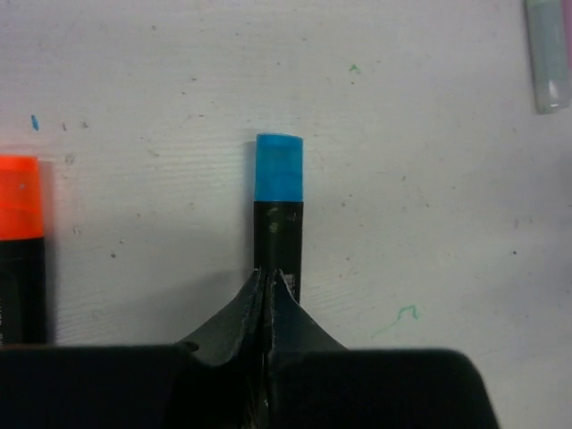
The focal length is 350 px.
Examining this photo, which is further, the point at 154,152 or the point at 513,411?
the point at 513,411

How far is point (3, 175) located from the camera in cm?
12.9

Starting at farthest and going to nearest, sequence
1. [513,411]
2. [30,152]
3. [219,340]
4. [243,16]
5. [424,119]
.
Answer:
[513,411] → [424,119] → [243,16] → [30,152] → [219,340]

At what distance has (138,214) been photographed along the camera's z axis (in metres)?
0.159

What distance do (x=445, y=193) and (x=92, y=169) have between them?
0.649ft

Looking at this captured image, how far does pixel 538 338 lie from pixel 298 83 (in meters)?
0.249

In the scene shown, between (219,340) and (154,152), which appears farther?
(154,152)

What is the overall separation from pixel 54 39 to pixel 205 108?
2.63 inches

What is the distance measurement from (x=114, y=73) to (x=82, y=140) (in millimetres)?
33

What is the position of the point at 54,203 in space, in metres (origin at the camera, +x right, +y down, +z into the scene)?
(-0.101, -0.006, 0.147)

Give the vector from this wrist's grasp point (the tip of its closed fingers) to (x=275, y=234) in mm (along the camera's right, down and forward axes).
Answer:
(1, -17, 2)

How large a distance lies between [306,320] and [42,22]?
0.163 m

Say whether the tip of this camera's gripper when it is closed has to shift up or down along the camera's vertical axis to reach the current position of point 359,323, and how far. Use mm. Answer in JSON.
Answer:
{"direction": "down", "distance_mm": 36}

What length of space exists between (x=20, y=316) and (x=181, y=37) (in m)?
0.138

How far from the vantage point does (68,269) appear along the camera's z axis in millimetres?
149

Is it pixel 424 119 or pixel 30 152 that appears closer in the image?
pixel 30 152

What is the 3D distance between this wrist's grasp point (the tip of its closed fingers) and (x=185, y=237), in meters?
0.049

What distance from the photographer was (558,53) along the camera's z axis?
9.31 inches

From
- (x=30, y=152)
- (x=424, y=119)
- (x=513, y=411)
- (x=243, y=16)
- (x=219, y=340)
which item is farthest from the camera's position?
(x=513, y=411)

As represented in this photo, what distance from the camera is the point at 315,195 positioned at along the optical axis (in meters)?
0.189

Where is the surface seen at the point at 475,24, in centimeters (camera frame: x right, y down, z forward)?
(12.1, -12.7, 22.8)

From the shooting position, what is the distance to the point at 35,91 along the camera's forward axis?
0.473ft

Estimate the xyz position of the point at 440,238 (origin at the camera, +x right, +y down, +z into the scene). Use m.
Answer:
(0.094, 0.013, 0.220)

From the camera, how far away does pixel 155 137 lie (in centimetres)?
16.1

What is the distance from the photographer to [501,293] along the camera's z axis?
240 millimetres

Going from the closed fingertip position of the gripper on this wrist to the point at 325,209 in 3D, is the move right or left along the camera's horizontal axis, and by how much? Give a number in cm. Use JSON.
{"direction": "right", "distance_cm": 2.7}

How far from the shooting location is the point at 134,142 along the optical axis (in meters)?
0.158
